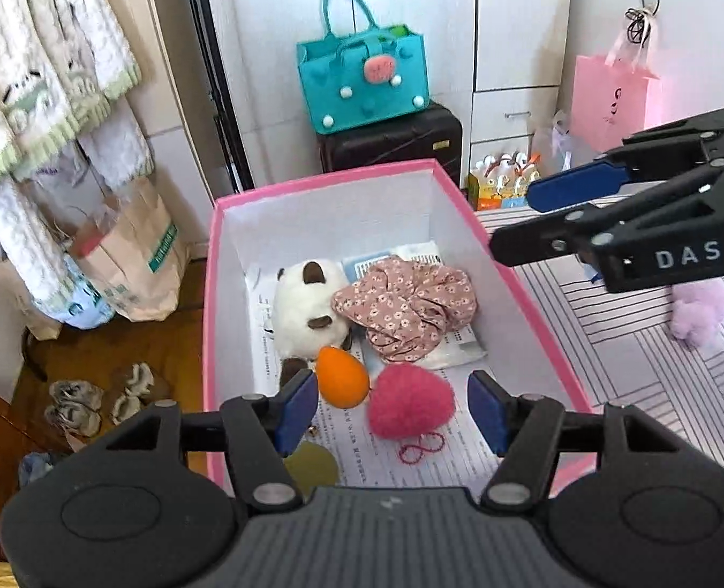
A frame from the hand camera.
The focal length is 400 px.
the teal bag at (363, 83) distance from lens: 81.9 centimetres
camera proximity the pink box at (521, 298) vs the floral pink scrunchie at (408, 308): the pink box
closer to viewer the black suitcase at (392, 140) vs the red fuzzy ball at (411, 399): the red fuzzy ball
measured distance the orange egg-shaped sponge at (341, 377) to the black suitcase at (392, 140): 75.1 centimetres
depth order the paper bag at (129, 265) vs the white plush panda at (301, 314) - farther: the paper bag
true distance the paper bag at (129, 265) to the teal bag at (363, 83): 74.1 centimetres
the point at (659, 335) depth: 32.5 centimetres
